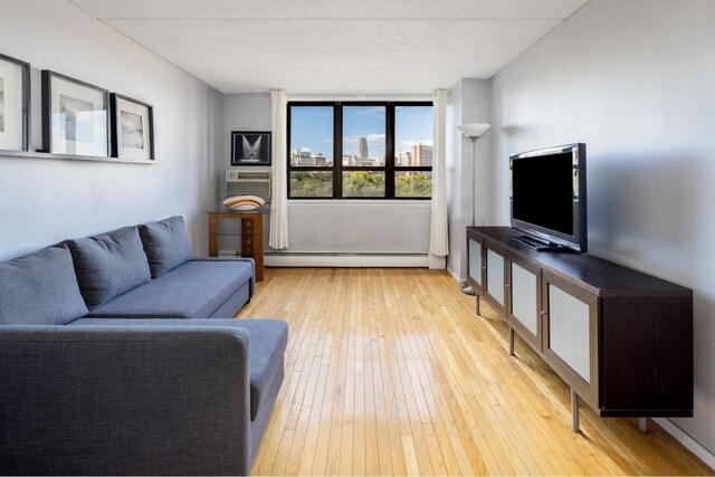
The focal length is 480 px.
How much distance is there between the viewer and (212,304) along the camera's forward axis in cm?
307

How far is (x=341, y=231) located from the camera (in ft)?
20.5

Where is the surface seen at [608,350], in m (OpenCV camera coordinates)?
(1.00, 0.45, 1.91)

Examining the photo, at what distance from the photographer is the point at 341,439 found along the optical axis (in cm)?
210

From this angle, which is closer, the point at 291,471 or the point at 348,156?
the point at 291,471

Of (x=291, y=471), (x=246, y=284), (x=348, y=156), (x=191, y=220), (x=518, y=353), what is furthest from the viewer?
(x=348, y=156)

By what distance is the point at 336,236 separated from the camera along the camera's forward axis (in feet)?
20.6

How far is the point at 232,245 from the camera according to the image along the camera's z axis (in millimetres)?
6180

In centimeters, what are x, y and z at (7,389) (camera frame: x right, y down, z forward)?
(-119, 51, 162)

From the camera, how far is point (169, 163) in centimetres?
453

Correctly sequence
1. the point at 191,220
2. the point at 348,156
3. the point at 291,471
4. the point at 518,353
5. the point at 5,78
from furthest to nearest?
the point at 348,156 > the point at 191,220 > the point at 518,353 > the point at 5,78 > the point at 291,471

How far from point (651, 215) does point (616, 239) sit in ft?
1.14

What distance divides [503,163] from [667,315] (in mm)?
2998

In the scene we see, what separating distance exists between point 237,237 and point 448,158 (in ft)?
9.37

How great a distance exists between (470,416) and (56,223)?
2.60 meters

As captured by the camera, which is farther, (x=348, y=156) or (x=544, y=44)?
(x=348, y=156)

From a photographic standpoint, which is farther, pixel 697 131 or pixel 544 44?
pixel 544 44

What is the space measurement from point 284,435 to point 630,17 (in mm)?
2728

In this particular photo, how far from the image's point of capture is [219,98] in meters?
6.08

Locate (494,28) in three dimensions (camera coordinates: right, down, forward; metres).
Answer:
(1.01, -1.55, 3.51)

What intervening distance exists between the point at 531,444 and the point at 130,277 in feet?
8.29

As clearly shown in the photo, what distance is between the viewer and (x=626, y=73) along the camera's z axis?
2543 mm

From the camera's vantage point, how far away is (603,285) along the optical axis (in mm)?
1979
